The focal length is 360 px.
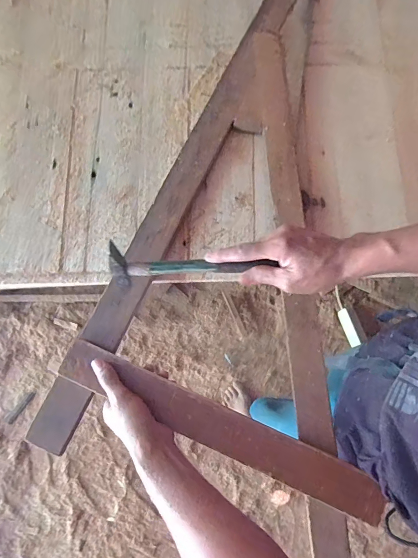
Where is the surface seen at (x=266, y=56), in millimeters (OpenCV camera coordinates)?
(103, -376, 667)

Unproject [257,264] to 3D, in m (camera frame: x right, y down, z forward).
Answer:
(0.062, -0.015, 0.449)

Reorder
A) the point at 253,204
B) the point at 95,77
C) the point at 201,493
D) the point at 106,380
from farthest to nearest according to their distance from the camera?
the point at 95,77
the point at 253,204
the point at 106,380
the point at 201,493

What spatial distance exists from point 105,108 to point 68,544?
3.982ft

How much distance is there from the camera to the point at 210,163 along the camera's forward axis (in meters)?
0.616

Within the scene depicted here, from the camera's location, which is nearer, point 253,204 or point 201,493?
point 201,493

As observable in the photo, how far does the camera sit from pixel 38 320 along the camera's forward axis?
129.7 centimetres

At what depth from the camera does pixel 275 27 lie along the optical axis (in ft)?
2.267

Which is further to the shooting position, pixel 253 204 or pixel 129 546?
pixel 129 546

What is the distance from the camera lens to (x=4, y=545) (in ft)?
3.493

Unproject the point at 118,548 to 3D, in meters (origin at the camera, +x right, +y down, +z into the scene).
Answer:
(-0.283, 0.843, 1.058)

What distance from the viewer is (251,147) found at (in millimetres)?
633

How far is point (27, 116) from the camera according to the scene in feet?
2.215

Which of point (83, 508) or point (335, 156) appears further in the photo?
point (83, 508)

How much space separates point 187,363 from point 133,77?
0.879 metres

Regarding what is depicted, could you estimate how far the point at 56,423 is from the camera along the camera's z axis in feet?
1.640

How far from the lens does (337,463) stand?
42.3 centimetres

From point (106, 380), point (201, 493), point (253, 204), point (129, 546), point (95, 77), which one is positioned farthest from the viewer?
point (129, 546)

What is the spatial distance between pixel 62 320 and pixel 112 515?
26.25 inches

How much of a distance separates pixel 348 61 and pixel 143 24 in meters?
0.373

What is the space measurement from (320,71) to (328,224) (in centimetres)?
28.9

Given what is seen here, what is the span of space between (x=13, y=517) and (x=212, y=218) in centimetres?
114.4

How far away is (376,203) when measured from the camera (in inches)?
23.29
